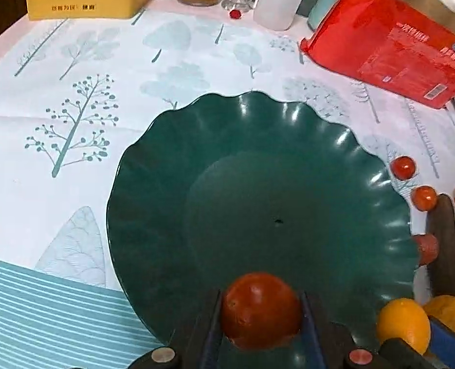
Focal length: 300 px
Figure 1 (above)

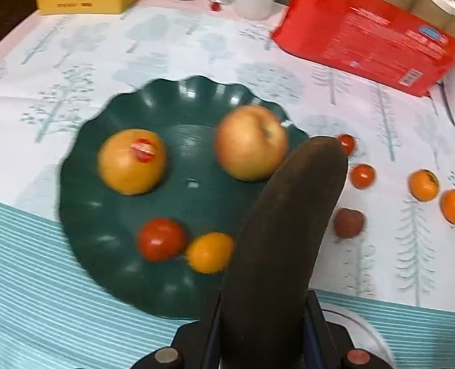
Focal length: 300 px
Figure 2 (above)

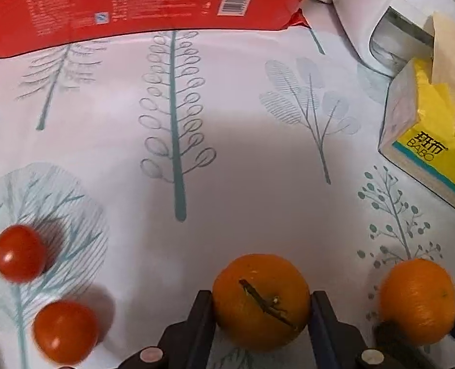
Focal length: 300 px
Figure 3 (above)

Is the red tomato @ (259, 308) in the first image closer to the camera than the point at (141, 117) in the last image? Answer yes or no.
yes
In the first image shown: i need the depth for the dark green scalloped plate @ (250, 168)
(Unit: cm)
24.2 centimetres
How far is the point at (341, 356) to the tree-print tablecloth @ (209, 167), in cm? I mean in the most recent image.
11.8 centimetres
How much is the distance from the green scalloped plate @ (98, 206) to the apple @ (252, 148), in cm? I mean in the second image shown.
13.8 centimetres
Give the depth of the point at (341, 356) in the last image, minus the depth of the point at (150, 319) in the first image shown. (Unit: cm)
-7.9 centimetres
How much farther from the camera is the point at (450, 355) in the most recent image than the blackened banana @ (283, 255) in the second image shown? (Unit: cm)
3.4 centimetres
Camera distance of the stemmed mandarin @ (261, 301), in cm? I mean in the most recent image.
9.4 centimetres
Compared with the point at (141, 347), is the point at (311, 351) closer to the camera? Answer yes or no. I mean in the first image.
yes
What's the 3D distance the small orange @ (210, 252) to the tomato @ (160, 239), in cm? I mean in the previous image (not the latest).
3.9 centimetres
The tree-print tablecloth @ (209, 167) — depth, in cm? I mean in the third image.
16.3 centimetres
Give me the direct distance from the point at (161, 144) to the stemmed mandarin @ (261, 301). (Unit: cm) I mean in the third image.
10.5 centimetres
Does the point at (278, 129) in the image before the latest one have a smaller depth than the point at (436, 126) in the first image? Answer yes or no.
yes
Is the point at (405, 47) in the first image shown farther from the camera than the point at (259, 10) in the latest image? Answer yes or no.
yes
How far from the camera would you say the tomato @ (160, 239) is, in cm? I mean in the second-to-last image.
21.4 centimetres
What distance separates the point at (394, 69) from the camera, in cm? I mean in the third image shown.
24.1 centimetres
